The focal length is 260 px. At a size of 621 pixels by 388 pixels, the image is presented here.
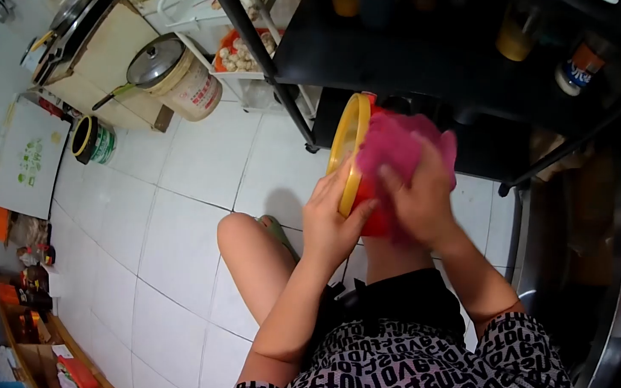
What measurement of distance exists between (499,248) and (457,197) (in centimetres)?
27.2

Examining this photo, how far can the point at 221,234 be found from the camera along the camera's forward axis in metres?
0.54

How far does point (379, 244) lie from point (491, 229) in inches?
25.11

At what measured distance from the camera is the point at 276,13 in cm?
78.8

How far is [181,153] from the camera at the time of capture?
1.19 metres

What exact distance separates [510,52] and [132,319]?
185.0 centimetres

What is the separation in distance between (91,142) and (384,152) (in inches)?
63.65

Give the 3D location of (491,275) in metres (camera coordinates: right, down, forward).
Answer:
(0.241, 0.118, 0.282)

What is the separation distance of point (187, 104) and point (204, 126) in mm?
163

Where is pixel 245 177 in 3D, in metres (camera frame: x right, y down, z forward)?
(-0.270, -0.067, 1.076)

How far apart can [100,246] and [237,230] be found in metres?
1.38

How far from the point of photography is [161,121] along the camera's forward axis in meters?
1.19

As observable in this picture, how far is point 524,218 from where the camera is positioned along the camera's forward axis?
2.224 feet

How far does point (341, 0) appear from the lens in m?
0.50

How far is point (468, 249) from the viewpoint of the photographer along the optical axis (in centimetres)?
27.4

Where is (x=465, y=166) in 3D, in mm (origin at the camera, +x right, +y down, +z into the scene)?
(575, -90, 854)

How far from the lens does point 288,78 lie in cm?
57.5

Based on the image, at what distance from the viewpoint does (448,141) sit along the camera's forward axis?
32.9cm
